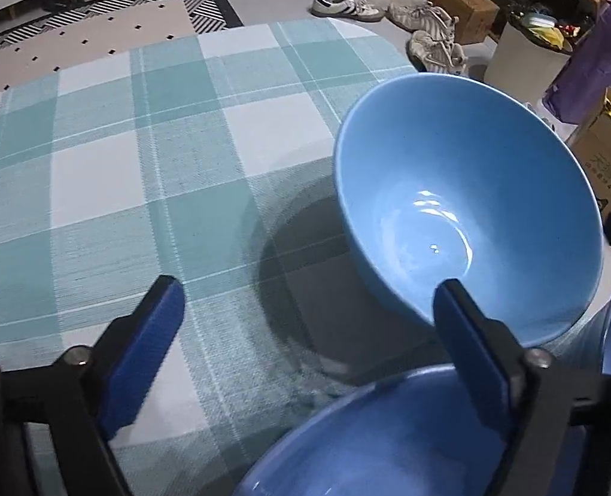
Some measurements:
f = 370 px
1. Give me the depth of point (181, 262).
~273 millimeters
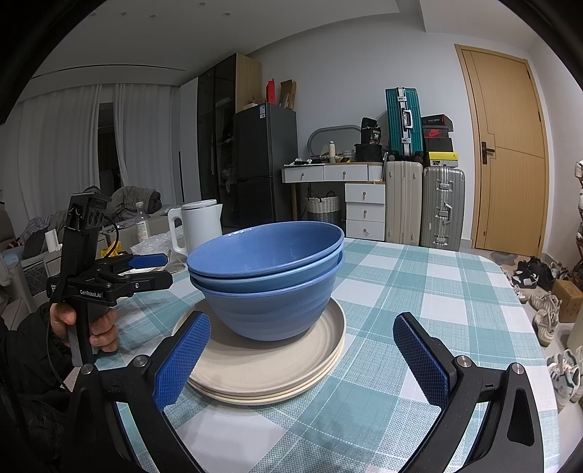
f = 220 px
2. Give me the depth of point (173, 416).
~165 millimeters
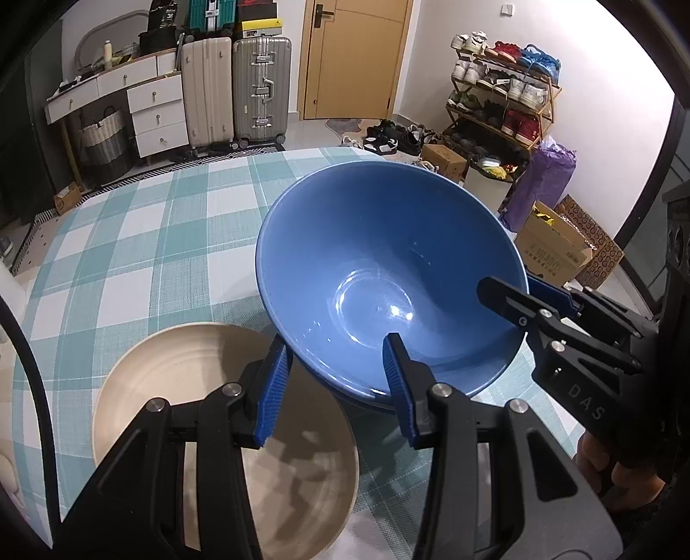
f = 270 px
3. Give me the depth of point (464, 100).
~1576 millimeters
